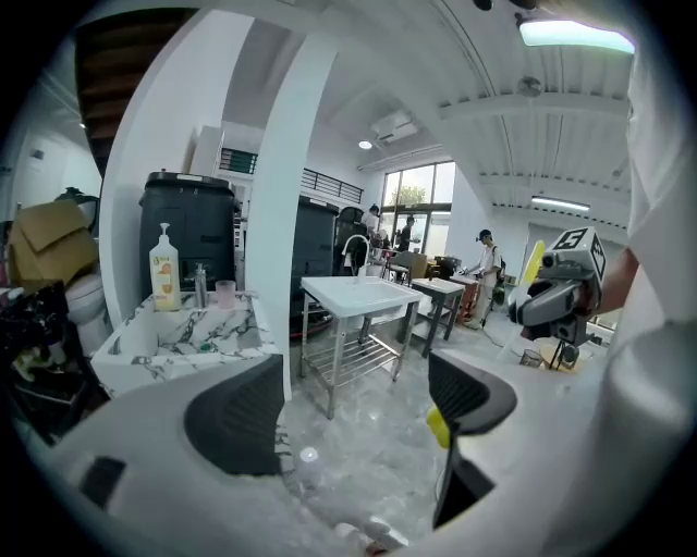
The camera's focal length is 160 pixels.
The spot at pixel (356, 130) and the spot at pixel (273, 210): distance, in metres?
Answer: 5.85
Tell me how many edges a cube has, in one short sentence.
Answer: A cube has 12 edges.
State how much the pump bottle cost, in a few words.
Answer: Can't tell from the photo.
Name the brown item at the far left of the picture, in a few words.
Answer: A piece of cardboard.
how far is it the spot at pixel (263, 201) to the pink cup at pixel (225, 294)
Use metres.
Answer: 0.41
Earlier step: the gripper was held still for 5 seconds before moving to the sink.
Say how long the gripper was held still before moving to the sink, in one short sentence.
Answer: The gripper was held still for 5 seconds.
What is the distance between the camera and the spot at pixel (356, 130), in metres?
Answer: 4.33
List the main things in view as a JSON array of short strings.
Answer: ["pump bottle", "pink cup", "marble-patterned sink", "white sink on a metal stand", "large dark bins", "cardboard", "people", "windows", "ceiling lights", "gripper jaws"]
